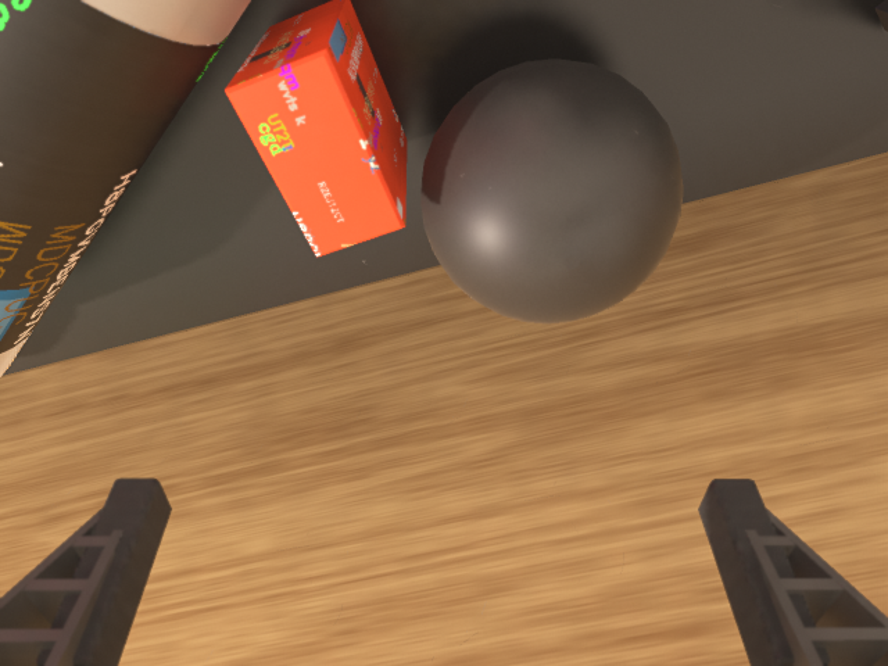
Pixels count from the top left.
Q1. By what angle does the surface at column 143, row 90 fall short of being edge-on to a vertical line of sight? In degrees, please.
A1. 35

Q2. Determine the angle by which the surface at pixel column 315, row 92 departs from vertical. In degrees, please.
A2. 90

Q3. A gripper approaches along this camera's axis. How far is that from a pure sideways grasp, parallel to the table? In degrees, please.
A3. 53

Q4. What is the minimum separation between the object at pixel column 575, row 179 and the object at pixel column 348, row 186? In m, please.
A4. 0.004

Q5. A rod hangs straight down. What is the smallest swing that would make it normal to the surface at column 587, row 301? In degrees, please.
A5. 27

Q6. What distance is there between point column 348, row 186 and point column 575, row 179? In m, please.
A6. 0.049

